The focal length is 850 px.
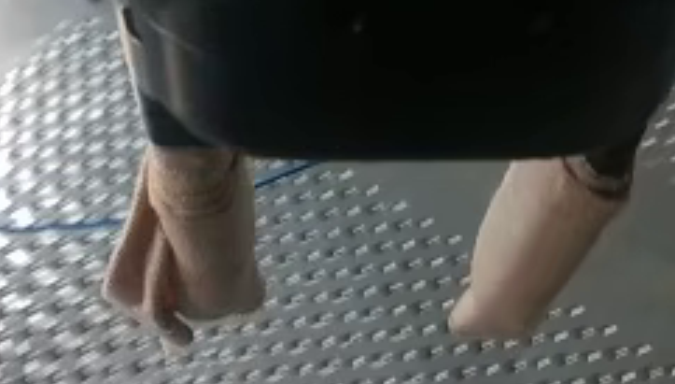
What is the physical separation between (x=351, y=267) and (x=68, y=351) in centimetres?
16.1

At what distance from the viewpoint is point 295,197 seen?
515mm

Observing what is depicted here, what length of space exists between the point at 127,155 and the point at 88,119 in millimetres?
41

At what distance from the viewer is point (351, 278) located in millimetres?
480

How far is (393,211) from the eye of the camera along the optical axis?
511mm

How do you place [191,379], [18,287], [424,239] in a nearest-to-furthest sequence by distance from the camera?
[191,379]
[18,287]
[424,239]

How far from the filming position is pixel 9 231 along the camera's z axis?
0.489 metres

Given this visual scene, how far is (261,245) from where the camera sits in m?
0.491

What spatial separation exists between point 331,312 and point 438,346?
61 millimetres

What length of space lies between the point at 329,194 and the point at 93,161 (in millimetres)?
147

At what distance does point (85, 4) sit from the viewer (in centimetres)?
61.3

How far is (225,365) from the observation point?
44.4cm

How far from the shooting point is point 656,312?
0.478m

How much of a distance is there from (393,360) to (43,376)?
0.183m

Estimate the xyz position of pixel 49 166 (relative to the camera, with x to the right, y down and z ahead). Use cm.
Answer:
(-17.7, -1.5, 52.0)

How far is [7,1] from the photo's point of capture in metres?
0.613

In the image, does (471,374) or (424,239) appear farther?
(424,239)

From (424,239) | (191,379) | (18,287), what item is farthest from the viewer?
(424,239)

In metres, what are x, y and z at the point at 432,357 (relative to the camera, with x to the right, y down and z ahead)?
(0.052, 0.089, 0.457)

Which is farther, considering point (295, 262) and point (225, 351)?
point (295, 262)

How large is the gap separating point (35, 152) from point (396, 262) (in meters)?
0.234

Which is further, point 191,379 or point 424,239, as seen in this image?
point 424,239

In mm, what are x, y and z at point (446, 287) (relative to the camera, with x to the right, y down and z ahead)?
(62, 54, 480)
